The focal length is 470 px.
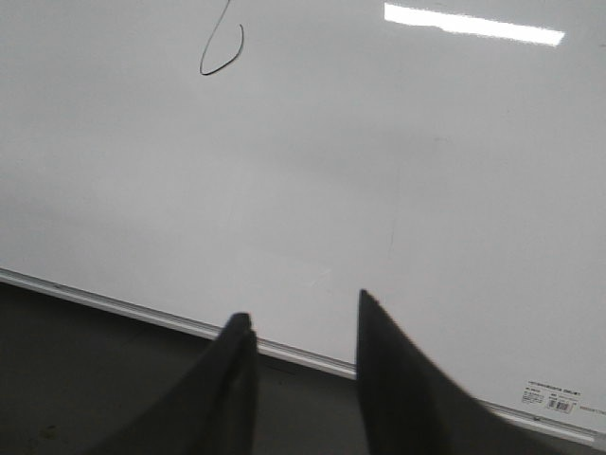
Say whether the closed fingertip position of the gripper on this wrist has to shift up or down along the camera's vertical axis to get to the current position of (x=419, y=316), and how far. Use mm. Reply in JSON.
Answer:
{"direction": "down", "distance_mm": 65}

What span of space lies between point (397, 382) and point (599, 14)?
36.5 centimetres

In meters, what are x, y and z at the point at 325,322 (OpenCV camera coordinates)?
(0.026, 0.109, 0.481)

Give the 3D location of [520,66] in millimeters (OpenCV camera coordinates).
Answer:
(168, -114, 358)

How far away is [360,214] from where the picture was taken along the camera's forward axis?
0.43m

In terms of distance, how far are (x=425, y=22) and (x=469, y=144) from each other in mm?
103

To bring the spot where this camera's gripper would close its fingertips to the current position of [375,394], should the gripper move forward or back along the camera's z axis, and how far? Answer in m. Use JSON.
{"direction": "back", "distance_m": 0.023}

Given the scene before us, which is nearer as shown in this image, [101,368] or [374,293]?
[374,293]

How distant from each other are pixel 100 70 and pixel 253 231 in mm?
206

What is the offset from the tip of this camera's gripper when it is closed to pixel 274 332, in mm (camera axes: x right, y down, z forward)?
(-31, 91, 382)

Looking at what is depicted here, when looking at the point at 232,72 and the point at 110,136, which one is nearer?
the point at 232,72

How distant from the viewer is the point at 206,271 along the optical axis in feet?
1.60

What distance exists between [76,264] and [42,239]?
0.05 meters

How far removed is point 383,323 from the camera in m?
0.10

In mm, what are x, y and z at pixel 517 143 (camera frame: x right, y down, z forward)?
(175, -59, 379)

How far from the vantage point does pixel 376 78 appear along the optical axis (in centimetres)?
38.5

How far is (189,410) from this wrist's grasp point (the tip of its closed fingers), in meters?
0.05

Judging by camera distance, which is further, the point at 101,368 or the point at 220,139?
the point at 101,368

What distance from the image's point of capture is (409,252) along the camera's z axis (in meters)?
0.43

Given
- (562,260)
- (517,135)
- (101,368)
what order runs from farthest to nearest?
(101,368)
(562,260)
(517,135)

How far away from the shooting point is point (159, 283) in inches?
19.99

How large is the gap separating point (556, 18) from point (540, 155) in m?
0.10

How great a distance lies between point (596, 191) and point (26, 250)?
22.50 inches

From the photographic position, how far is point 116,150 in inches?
18.17

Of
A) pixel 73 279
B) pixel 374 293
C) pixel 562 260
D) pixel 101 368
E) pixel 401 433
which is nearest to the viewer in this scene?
pixel 401 433

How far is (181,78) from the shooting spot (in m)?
0.42

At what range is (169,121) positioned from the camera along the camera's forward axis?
1.440 feet
